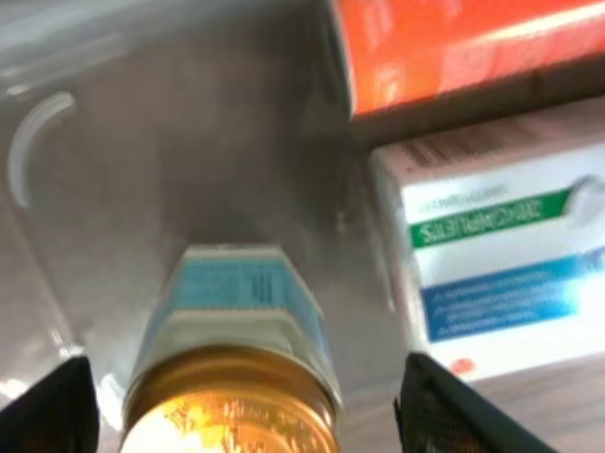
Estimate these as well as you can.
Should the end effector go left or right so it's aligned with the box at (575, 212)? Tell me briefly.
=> Measured against the claw, the box at (575, 212) lies right.
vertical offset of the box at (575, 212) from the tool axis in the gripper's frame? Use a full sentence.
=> The up/down offset of the box at (575, 212) from the tool axis, in the gripper's frame, is 2.5cm up.
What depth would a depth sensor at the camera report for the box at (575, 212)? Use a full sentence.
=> The distance from the camera to the box at (575, 212) is 10.1cm.
